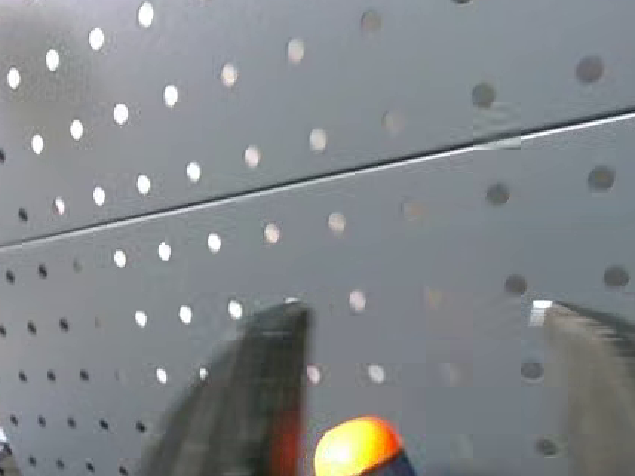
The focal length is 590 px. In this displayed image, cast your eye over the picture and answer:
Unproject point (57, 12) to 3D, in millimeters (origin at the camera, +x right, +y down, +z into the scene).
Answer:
(-91, -79, 219)

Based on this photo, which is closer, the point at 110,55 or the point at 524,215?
the point at 524,215

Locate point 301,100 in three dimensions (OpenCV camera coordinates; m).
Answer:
(-0.004, -0.041, 0.180)

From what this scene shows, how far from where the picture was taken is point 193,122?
0.20 m

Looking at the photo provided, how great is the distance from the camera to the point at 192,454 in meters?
0.07

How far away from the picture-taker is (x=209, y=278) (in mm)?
214

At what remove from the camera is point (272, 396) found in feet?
0.24

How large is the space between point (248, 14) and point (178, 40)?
0.03m

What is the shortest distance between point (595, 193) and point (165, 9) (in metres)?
0.14

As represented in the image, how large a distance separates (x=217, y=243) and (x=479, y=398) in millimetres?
102

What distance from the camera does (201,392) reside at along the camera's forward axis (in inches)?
2.97

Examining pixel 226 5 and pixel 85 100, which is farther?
pixel 85 100

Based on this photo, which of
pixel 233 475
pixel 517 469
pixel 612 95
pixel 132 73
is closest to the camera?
pixel 233 475

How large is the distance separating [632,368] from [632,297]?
0.270 feet

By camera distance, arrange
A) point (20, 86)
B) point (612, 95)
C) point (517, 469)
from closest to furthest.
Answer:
1. point (612, 95)
2. point (517, 469)
3. point (20, 86)

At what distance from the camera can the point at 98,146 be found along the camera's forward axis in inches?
8.89

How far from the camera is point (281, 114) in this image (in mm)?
185

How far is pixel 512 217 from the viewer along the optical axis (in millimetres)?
156

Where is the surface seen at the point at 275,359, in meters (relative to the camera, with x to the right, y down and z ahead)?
(-0.006, 0.017, 0.080)

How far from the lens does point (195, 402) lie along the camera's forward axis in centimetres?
7.4

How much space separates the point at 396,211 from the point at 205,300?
8.4 centimetres

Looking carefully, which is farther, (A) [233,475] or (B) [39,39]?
(B) [39,39]
